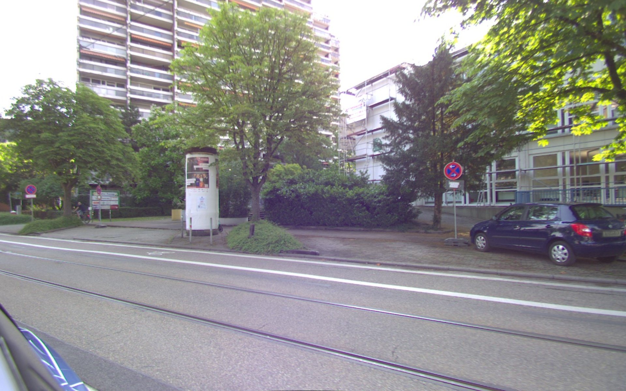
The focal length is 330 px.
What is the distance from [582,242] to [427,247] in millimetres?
3802

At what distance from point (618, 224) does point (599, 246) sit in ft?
2.05

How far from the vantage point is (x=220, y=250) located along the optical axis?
35.2 ft

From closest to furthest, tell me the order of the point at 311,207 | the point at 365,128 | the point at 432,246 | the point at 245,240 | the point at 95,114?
the point at 432,246 < the point at 245,240 < the point at 311,207 < the point at 95,114 < the point at 365,128

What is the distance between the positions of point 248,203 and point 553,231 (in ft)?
54.3

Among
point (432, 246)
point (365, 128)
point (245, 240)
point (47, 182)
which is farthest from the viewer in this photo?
point (47, 182)

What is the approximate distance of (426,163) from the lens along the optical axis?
14410 mm

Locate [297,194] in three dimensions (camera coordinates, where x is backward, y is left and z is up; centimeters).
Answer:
(-1827, 60, 1)

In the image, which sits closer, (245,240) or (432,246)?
(432,246)

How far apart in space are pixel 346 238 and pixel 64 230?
1823 cm

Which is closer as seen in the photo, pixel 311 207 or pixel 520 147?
pixel 520 147

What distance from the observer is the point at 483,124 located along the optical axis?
12.6m

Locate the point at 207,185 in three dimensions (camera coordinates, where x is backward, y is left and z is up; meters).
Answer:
(-14.84, 4.57, 0.40)

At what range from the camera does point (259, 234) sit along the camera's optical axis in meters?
11.1

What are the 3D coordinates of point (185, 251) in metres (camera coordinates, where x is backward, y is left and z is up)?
(-10.48, 3.94, -1.79)

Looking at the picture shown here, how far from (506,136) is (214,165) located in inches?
485

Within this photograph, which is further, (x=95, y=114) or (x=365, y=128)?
(x=365, y=128)

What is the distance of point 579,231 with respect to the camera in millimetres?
7583

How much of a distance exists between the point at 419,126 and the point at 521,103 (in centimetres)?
509

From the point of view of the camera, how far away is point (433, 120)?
14978 millimetres

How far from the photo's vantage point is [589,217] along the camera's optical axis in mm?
7373

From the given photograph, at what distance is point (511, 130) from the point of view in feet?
40.5

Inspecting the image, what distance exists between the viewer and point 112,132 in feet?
76.5
